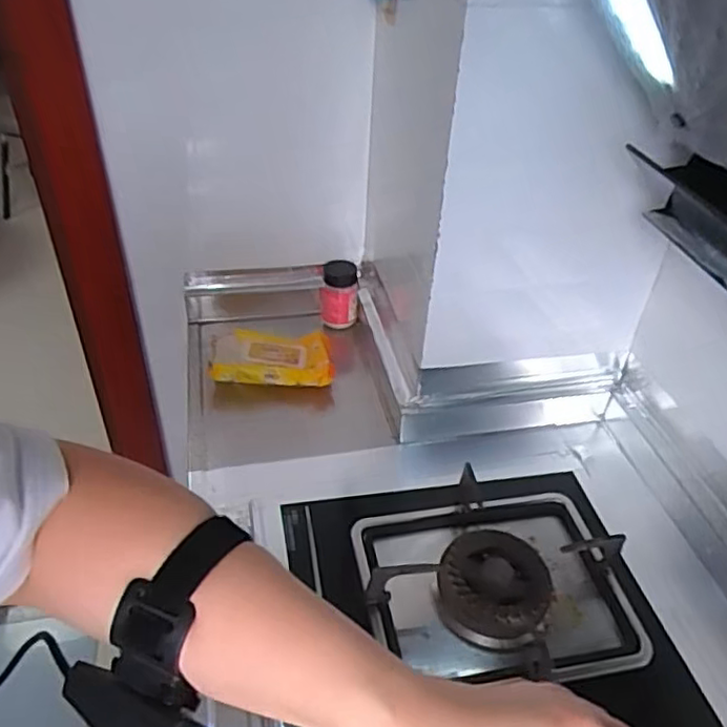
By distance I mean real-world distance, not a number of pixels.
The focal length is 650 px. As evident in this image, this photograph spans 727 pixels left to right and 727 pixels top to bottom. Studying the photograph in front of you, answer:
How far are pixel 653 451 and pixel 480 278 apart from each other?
1.051 ft

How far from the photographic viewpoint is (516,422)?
3.007 feet

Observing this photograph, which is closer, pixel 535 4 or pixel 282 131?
pixel 535 4

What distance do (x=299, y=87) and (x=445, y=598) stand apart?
896 mm

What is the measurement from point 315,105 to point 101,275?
521 mm

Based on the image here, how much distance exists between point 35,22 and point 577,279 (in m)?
0.788

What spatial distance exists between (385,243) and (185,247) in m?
0.572

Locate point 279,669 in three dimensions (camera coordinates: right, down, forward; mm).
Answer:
(-35, 130, 275)

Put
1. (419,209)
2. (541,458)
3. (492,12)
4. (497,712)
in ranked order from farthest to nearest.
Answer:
1. (419,209)
2. (541,458)
3. (492,12)
4. (497,712)

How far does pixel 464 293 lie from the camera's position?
89.9 cm

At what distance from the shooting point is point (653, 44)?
1.848ft

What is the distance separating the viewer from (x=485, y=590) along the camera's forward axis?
0.682m

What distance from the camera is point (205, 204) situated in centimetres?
152.9

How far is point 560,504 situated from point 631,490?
0.185 meters

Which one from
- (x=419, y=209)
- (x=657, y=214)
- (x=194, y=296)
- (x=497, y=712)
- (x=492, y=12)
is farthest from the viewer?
(x=419, y=209)

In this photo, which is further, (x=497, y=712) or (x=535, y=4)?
(x=535, y=4)

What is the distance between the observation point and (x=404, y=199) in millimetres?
1241

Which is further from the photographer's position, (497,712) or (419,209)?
(419,209)

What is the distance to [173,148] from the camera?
143.9cm

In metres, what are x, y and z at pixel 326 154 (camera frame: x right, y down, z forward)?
(-0.074, -0.416, 1.294)

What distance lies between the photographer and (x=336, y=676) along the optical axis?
0.270 m

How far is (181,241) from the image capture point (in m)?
1.621

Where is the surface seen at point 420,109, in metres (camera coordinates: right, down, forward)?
(0.089, -0.396, 1.012)
